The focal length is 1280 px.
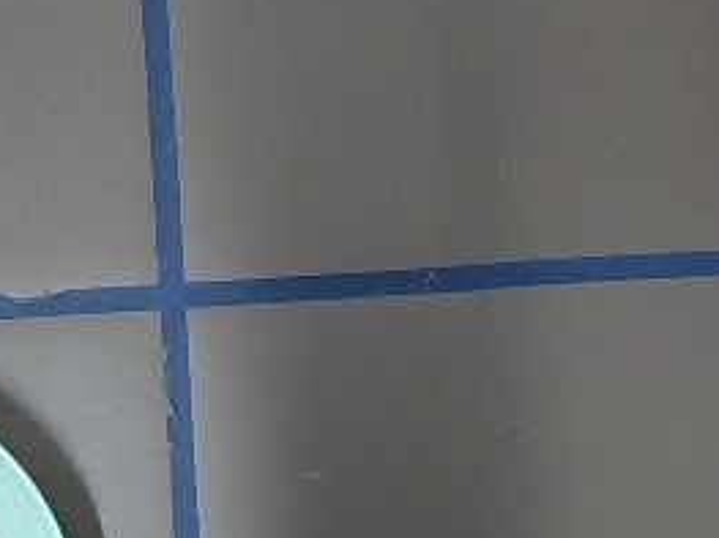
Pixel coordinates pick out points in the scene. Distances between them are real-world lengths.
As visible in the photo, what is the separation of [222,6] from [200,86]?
0.030m

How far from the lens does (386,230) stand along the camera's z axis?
0.482 m

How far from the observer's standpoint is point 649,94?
1.593ft

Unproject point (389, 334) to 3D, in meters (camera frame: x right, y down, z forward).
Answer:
(0.011, 0.025, 0.484)

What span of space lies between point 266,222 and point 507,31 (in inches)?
4.46

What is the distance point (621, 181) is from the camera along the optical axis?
1.598 ft

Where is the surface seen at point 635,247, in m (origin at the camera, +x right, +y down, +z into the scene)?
(0.104, -0.008, 0.489)

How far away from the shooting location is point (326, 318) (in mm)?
482

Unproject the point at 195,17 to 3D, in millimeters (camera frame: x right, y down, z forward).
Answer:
(-60, -92, 472)

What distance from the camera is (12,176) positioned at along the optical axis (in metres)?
0.470

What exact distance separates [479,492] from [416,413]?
40mm

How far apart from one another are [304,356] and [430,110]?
0.103 m

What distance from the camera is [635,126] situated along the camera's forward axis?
1.595 ft

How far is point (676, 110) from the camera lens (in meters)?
0.487

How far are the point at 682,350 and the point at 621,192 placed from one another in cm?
6.5

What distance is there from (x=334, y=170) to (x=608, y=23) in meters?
0.115

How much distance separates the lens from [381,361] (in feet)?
1.591

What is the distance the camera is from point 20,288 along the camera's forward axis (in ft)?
1.552
